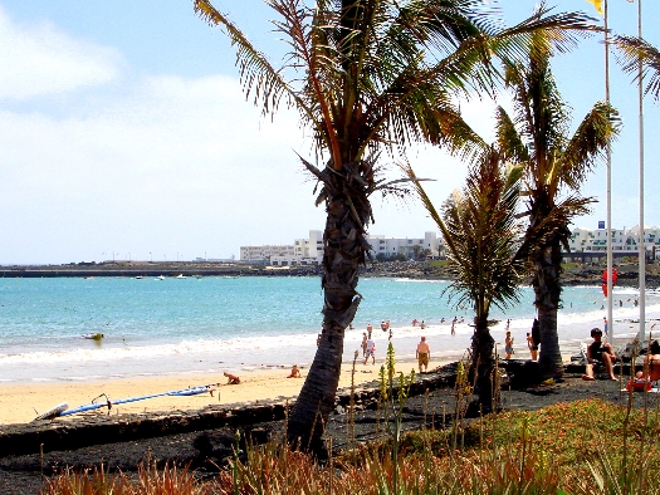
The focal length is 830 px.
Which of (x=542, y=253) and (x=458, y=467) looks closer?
(x=458, y=467)

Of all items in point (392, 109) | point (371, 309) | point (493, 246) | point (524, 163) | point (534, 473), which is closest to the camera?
point (534, 473)

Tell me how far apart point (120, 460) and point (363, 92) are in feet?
14.3

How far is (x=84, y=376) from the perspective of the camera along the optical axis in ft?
85.9

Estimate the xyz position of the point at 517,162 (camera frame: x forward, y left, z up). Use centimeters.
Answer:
(1346, -307, 139)

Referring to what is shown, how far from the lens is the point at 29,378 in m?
25.5

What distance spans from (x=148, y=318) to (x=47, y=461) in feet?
155

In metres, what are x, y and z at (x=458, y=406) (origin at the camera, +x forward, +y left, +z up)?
(3.74, -0.58, -0.72)

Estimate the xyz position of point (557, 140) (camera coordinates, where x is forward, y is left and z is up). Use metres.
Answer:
(13.82, -3.83, 1.81)

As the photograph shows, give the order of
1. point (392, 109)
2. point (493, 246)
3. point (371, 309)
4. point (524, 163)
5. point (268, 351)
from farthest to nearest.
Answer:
point (371, 309)
point (268, 351)
point (524, 163)
point (493, 246)
point (392, 109)

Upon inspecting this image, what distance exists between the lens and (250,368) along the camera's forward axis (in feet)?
92.4

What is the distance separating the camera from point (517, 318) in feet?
186

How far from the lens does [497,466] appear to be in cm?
354

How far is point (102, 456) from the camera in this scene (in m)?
7.64

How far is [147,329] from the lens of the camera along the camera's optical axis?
45326mm

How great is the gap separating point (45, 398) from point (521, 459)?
17.4m

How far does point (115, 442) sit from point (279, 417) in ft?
7.15

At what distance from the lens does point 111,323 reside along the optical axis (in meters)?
49.4

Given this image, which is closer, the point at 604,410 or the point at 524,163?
the point at 604,410

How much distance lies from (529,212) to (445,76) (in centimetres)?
512

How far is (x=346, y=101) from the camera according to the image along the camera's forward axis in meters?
8.40

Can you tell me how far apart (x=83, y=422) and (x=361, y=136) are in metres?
4.02

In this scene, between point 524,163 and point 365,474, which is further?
point 524,163
